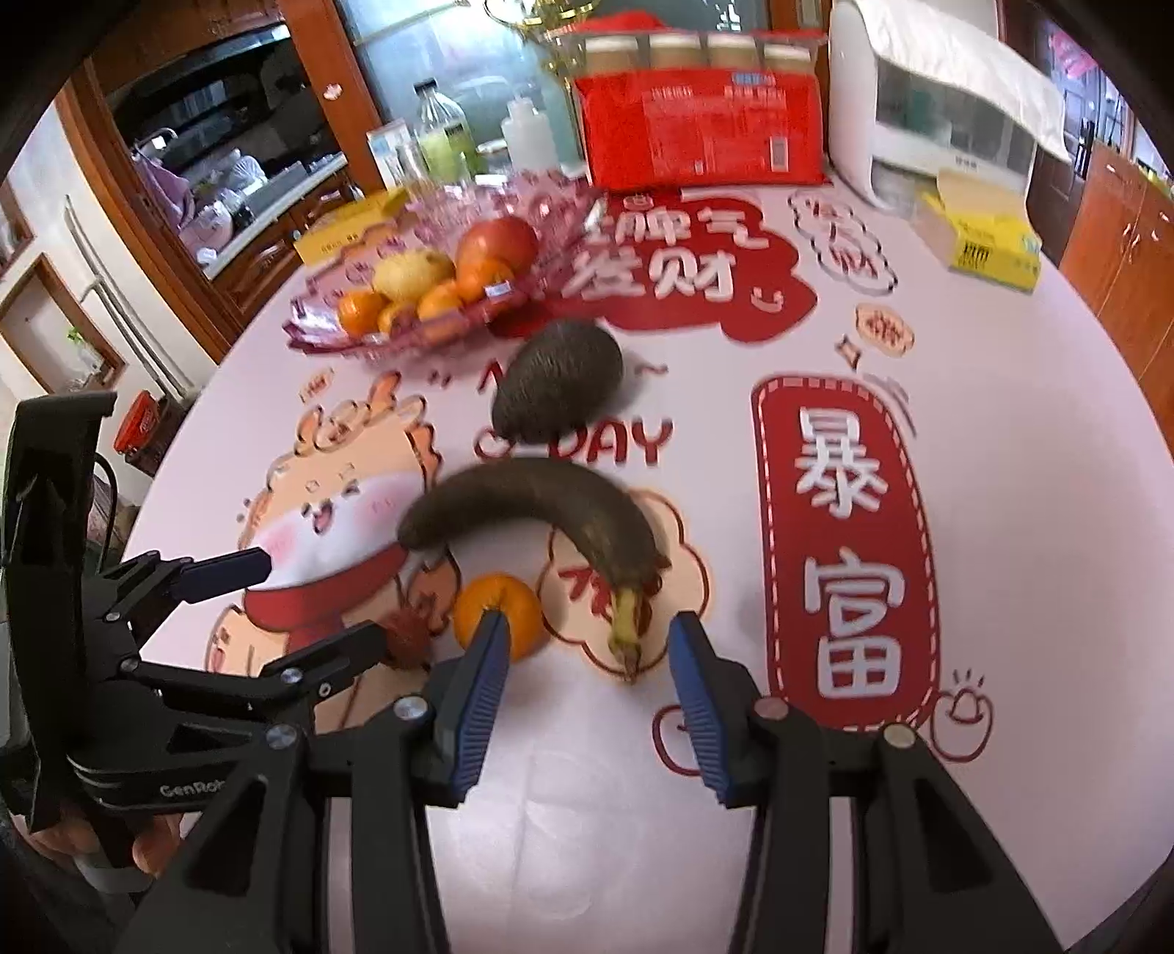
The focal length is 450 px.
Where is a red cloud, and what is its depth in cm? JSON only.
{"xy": [661, 293], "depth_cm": 31.1}
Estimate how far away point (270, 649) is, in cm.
21.9
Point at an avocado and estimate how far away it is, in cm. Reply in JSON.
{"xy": [558, 380], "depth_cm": 22.1}
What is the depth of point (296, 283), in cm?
50.0
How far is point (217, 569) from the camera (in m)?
0.16
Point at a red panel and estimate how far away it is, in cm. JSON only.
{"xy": [850, 563], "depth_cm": 18.9}
